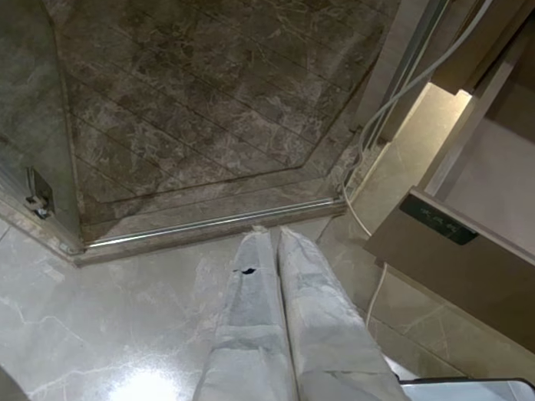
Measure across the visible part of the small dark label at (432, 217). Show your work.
Physical size ≈ 10.0 cm
Opposite edges: (403, 200), (471, 240)
Size in the image = sqrt((471 - 403)^2 + (240 - 200)^2) = 79 px
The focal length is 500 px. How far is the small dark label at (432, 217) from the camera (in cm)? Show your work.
Distance from the camera = focal length * physical size / size in the image = 500 * 10.0 / 79 = 63.3 cm
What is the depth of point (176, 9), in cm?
124.4
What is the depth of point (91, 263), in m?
1.094
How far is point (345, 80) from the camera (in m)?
1.191
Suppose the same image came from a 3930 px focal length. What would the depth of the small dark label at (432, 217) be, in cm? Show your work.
Distance from the camera = focal length * physical size / size in the image = 3930 * 10.0 / 79 = 497.5 cm
